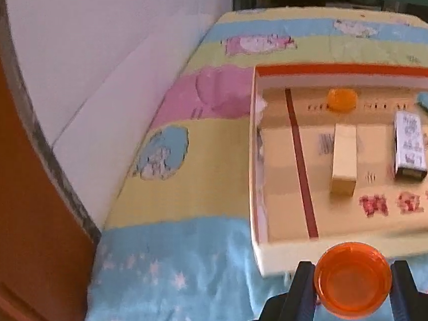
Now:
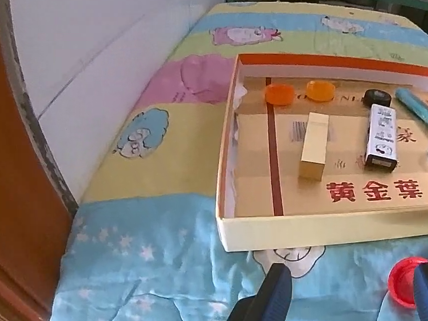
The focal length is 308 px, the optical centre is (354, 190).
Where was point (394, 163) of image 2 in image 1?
[425, 172]
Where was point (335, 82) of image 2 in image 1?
[356, 90]
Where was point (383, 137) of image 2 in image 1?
[411, 146]
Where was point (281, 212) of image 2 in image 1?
[315, 231]
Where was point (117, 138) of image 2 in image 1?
[136, 159]
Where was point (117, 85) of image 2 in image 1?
[132, 104]
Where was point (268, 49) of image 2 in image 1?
[283, 58]
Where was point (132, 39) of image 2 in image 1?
[144, 55]
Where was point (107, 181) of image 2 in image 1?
[130, 205]
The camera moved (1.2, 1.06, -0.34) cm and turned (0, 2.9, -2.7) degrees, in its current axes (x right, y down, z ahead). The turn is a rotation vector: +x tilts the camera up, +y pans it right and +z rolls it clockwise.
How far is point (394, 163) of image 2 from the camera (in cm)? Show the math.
Same point in image 1: (425, 172)
Lens distortion: small
Corrected for the turn = (425, 172) rotated by (0, -2.9, 2.7) degrees = (410, 175)
Parallax in x = 410 - 394 = 16 px
Pixels from centre = 410 - 354 = 56 px
Depth = (focal length * move right - pixels from centre * move ahead) / parallax = (308 * 1.2 - 56 * (-0.34)) / 16 = (369.6 - (-19.04)) / 16 = 388.64 / 16 = 24.3 cm
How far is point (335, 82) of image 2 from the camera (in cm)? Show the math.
Same point in image 1: (356, 90)
Lens distortion: too large to triangulate
Depth by eye ~ 34.4 cm
